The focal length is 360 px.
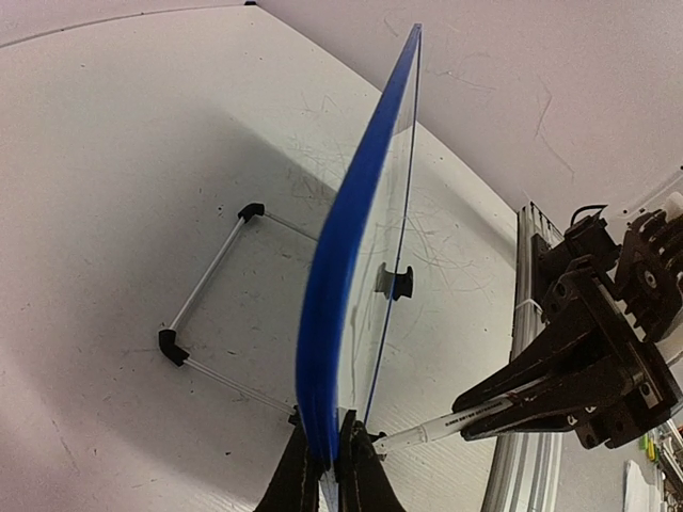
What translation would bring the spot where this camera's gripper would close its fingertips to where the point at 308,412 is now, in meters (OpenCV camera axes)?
(-0.004, -0.024, -0.035)

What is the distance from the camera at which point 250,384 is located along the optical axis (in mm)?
231

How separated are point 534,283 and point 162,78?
0.590 metres

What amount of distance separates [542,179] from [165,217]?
0.683 meters

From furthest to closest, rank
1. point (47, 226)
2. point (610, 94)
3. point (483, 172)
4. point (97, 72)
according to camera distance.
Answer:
point (483, 172) → point (610, 94) → point (97, 72) → point (47, 226)

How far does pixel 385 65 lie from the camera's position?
66.1 centimetres

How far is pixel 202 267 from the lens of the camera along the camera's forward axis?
0.864ft

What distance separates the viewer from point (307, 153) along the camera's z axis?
0.416m

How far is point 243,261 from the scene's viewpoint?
286 mm

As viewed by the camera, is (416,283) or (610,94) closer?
(416,283)

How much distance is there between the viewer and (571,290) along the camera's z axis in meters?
0.159

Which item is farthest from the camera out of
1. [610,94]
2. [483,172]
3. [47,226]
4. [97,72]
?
[483,172]

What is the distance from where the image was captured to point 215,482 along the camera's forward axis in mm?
180

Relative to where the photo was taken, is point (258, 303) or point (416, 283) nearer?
point (258, 303)

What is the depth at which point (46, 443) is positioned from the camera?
0.141 m

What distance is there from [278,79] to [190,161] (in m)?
0.246

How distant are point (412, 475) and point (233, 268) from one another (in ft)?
0.719

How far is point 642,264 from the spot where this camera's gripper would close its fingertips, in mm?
120

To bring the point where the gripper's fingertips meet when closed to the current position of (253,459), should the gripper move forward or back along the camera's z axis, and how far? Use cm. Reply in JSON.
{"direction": "forward", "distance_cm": 10.8}

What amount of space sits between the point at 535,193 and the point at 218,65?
25.00 inches

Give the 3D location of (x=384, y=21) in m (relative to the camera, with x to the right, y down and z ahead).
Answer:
(0.103, -0.447, 0.615)

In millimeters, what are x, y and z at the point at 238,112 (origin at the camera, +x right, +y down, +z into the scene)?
(-111, -161, 398)

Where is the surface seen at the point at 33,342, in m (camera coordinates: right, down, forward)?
(-0.185, 0.058, 0.167)

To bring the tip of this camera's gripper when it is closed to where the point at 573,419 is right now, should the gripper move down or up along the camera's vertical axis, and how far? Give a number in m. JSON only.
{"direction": "down", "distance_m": 0.038}

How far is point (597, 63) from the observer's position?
0.477 m

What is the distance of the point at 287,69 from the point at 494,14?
15.47 inches
